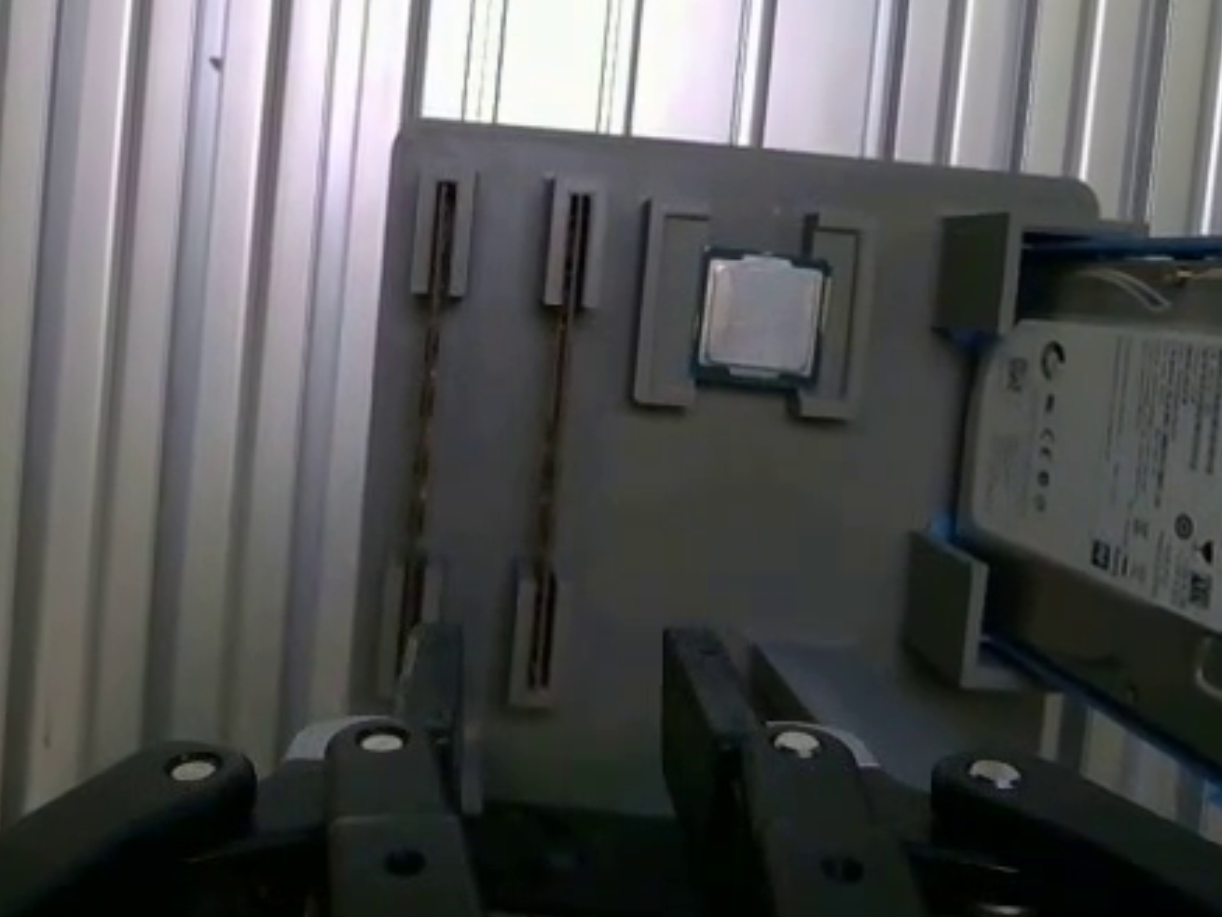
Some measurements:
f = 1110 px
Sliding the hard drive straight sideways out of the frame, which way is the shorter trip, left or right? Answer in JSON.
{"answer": "right"}
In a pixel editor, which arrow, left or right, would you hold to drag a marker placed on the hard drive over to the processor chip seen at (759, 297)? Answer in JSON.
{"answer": "left"}
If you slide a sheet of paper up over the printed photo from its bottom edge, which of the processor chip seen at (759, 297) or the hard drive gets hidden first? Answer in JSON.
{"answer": "the hard drive"}
